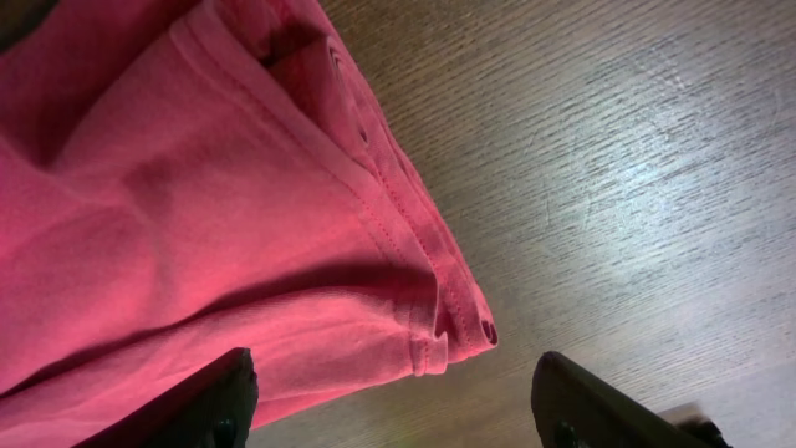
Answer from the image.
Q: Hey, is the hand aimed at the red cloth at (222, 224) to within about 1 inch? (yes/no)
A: no
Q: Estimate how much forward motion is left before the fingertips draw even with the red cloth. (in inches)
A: 2.7 inches
